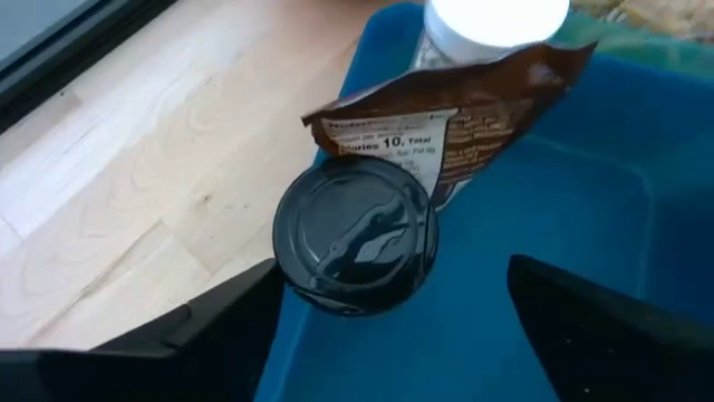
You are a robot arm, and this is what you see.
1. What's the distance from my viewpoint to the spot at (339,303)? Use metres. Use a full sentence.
The depth of the spot at (339,303) is 0.088 m.
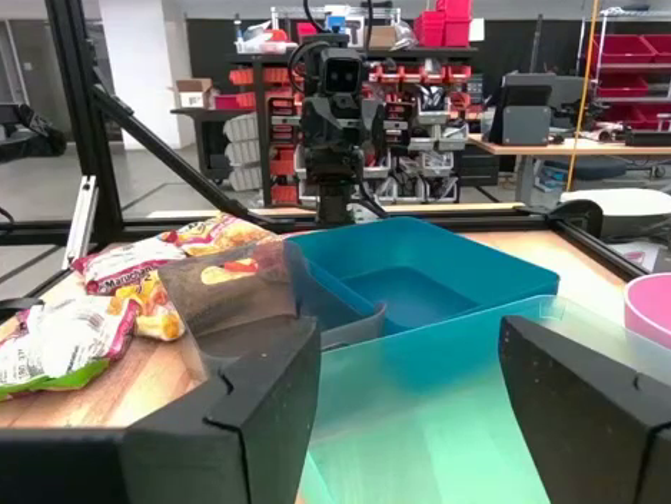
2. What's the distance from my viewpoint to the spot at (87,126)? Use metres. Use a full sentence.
The depth of the spot at (87,126) is 0.693 m.
